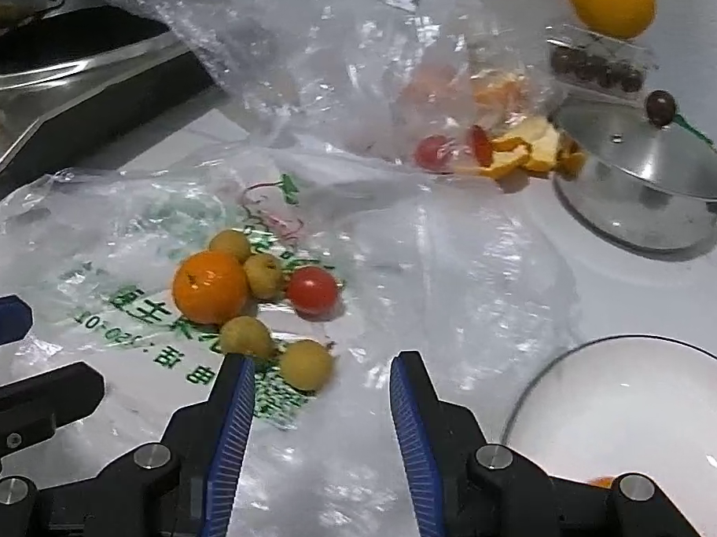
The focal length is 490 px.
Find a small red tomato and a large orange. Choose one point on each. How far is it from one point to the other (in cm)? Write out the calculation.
Small red tomato: pixel (313, 289), depth ≈ 25.4 cm
Large orange: pixel (208, 286), depth ≈ 24.0 cm
Offset across the image ≈ 5.3 cm
Depth offset = 25.4 - 24.0 = 1.4 cm
Total distance = √(offset across the image² + depth offset²) = √(5.3² + 1.4²) = 5.5 cm
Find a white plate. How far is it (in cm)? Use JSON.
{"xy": [663, 410], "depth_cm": 19.5}
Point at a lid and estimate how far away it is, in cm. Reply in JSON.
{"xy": [671, 158], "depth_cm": 33.0}
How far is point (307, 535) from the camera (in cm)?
16.7
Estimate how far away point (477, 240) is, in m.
0.23
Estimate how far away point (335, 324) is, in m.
0.26
